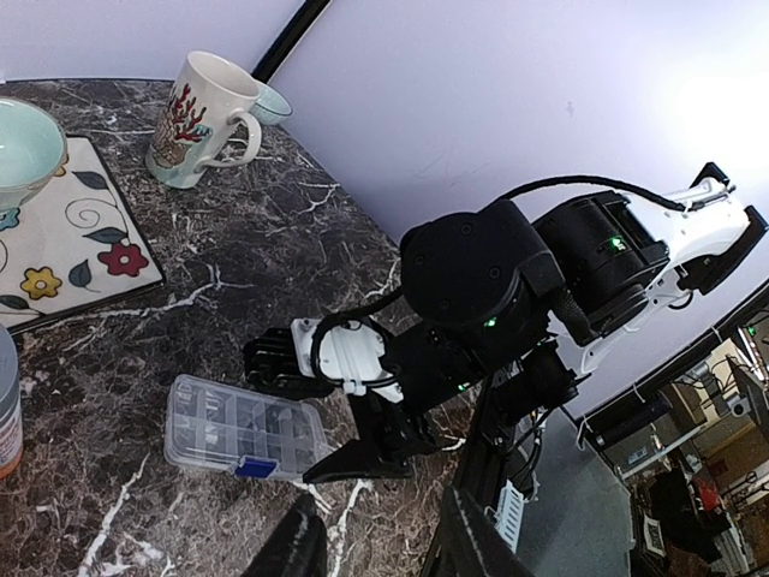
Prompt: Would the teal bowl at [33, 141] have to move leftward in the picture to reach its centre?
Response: no

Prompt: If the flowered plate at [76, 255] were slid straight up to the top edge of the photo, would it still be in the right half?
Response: no

